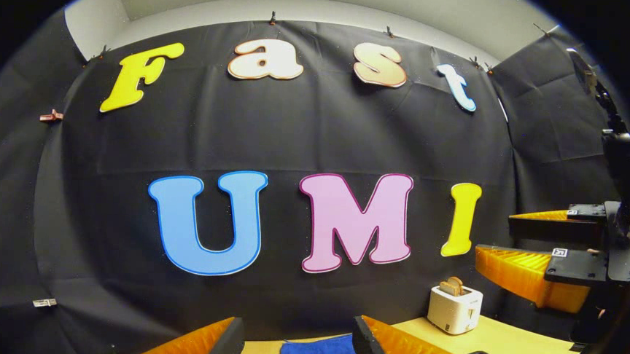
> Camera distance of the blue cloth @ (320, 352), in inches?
22
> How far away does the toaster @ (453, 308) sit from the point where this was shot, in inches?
24
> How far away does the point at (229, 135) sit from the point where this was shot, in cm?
66
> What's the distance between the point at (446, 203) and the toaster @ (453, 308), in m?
0.44
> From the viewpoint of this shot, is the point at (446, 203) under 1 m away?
yes
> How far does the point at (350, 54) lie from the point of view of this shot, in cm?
79
